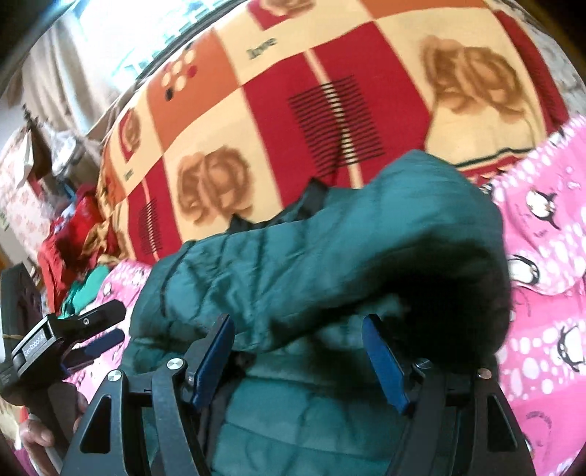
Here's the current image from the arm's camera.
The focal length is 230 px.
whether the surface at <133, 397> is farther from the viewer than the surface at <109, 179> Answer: nope
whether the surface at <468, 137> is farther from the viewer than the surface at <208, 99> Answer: nope
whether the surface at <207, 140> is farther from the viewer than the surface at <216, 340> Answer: yep
